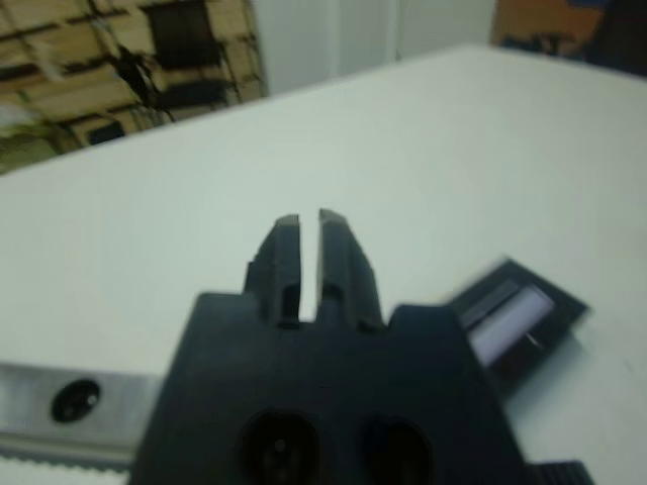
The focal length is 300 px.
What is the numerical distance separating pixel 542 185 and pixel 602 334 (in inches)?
6.46

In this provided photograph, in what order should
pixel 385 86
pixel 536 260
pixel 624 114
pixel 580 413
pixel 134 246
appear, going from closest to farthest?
1. pixel 580 413
2. pixel 536 260
3. pixel 134 246
4. pixel 624 114
5. pixel 385 86

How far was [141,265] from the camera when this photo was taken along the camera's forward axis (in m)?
0.26

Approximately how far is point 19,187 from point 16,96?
2290 millimetres

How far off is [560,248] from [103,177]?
49.4 cm

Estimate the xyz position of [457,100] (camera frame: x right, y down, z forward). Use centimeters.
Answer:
(23.0, -22.3, 46.0)

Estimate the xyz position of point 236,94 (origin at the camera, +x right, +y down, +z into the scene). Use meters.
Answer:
(-0.601, -1.240, 2.459)

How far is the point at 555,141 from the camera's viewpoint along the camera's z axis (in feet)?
1.12

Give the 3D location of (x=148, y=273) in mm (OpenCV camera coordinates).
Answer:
(-135, 24, 249)

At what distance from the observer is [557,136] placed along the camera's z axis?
349mm

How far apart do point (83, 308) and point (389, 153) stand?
0.34 metres

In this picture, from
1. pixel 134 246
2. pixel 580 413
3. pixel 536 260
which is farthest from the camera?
pixel 134 246

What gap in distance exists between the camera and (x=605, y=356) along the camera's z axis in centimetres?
16.4

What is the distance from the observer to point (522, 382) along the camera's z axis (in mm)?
143

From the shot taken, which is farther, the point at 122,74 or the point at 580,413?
the point at 122,74

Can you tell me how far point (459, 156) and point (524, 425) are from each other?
0.913 ft

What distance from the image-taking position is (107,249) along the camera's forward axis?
27.8 centimetres

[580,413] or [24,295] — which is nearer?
[580,413]

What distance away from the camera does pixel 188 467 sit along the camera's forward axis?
1.41 inches

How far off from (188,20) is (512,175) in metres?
2.34

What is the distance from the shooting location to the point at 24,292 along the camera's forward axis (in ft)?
0.81

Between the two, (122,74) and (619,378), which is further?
(122,74)

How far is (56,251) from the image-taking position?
0.28m
